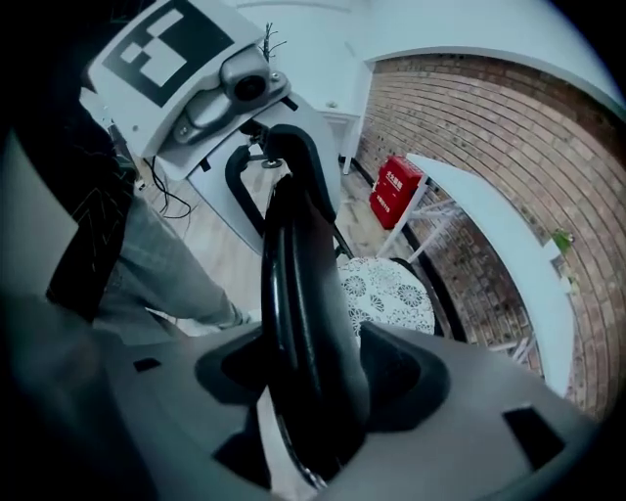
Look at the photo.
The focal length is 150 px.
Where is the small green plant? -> On the white table, next to the brick wall.
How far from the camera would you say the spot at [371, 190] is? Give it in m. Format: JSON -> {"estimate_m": 1.65}
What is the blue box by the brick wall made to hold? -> The box there is red, not blue; I can't tell what it holds.
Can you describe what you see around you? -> I see a room with a light floor and a brick wall, seen through a wide, curved lens. A long, shiny black object runs up the middle between the jaws, and a pale device with a black-and-white square marker is at the upper left. A person's legs are on the left, and on the right there is a white table near a red box and a round seat with a flowery cover.
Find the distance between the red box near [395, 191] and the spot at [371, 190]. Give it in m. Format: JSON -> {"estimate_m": 0.66}
